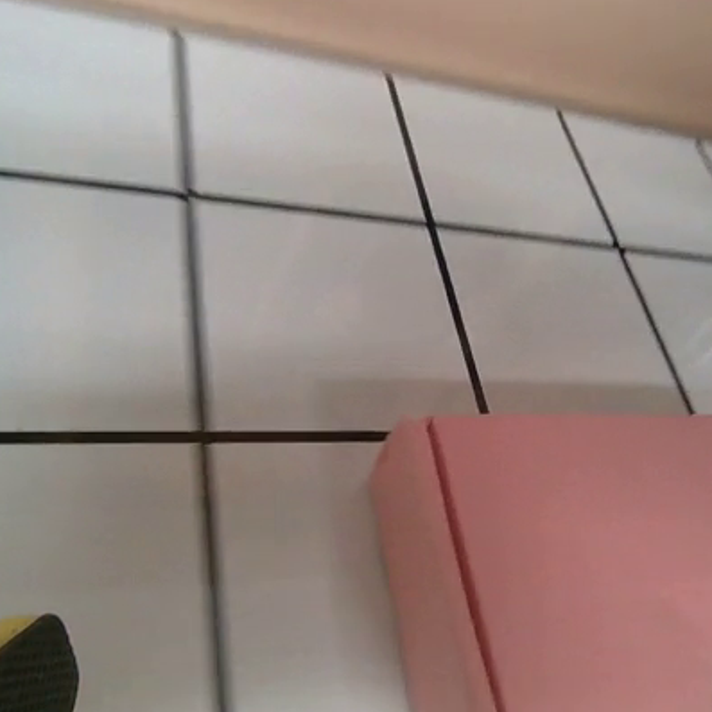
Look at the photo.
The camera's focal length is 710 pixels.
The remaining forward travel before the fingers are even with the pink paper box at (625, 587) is 7.6 cm.
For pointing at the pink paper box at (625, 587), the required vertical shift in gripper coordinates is down.
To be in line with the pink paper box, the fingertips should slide 6.1 cm to the right.
